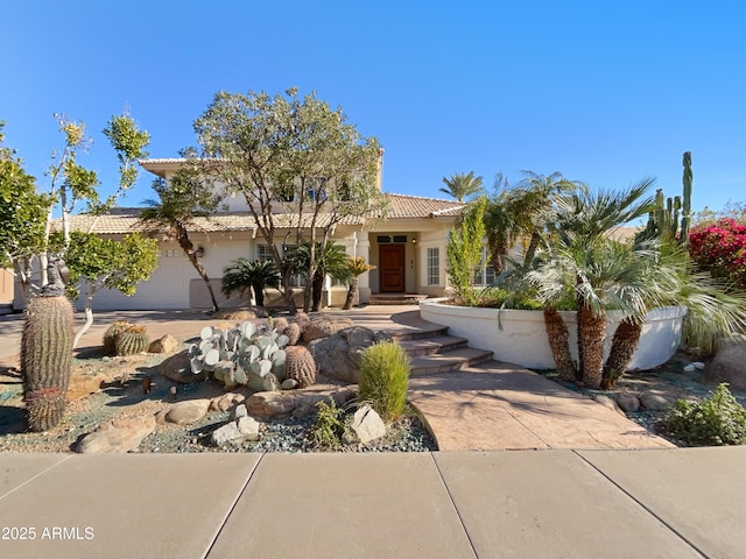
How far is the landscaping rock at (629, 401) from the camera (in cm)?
531.2
